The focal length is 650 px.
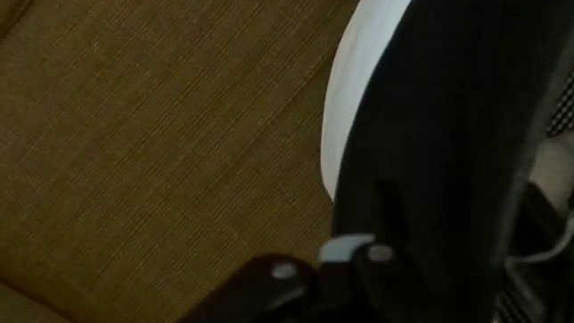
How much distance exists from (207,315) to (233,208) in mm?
535

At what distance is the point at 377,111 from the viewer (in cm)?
17.0

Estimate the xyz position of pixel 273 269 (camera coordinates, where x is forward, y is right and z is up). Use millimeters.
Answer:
(119, -2, -19)

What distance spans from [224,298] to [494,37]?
3.12 inches

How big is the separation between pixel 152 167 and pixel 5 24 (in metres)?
0.19

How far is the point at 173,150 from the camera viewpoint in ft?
2.09

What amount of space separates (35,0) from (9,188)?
0.18 meters

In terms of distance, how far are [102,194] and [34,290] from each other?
116 millimetres

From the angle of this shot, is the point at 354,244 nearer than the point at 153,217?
Yes

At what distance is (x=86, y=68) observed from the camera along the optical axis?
633 mm

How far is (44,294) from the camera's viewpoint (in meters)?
0.66

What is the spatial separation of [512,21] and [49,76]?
573 mm

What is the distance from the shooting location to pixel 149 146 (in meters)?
0.64

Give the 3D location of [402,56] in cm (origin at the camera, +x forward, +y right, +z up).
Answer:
(16.5, 3.0, 2.7)

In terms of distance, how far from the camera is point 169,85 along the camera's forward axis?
63.1cm

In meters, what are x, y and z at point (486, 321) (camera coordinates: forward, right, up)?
(0.129, 0.040, -0.032)

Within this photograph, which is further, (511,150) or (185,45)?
(185,45)

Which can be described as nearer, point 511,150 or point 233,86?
point 511,150

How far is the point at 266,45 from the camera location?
624 mm

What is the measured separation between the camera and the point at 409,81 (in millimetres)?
161

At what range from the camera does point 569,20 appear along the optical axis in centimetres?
12.0
